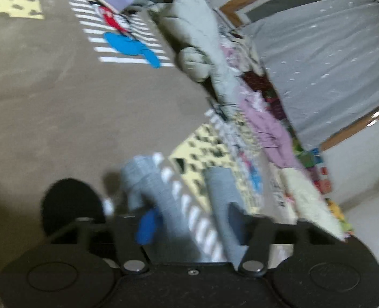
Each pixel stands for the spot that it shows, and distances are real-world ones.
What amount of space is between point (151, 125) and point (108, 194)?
0.478 ft

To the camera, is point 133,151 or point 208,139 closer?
point 133,151

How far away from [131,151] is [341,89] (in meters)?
1.713

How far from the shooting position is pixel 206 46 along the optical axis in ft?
1.810

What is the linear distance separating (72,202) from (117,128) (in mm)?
114

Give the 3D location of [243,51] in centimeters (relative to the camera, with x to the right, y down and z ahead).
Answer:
(34.9, -67.8, 116.4)

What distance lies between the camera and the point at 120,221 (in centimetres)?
8.9

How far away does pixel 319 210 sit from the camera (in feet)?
3.048

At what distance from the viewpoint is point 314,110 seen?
1360 millimetres

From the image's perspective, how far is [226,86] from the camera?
67.4cm

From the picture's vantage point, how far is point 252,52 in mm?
1220

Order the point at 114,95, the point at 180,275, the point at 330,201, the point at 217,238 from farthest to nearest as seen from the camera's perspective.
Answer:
the point at 330,201 → the point at 217,238 → the point at 114,95 → the point at 180,275

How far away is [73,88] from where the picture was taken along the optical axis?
0.632 ft

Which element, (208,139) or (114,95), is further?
(208,139)

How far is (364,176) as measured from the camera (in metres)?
1.425

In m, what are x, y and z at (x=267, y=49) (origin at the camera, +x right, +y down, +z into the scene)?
(0.592, -0.803, 1.294)

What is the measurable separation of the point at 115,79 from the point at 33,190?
206 millimetres
